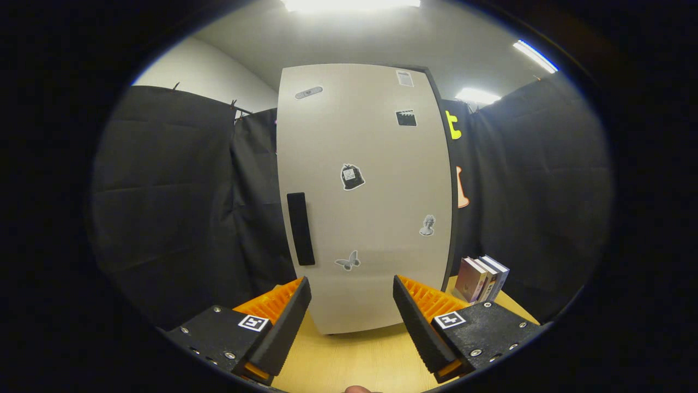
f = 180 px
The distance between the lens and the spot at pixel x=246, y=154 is 0.91 m.
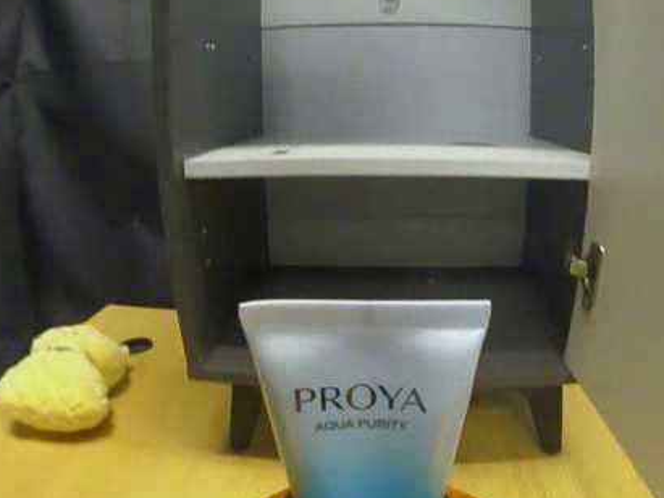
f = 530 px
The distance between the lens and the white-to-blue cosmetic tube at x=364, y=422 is 0.11 m.
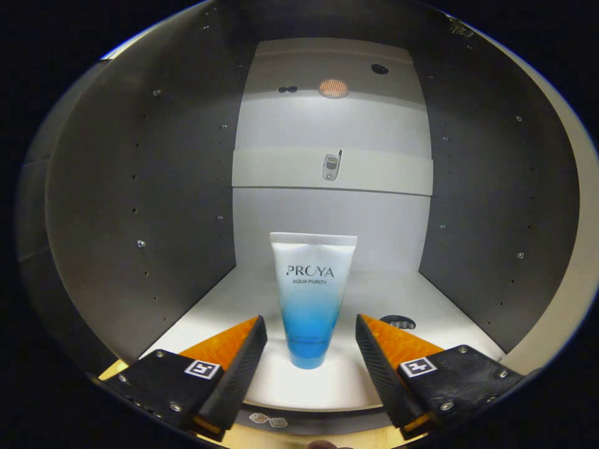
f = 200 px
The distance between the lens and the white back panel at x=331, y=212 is 0.31 m.
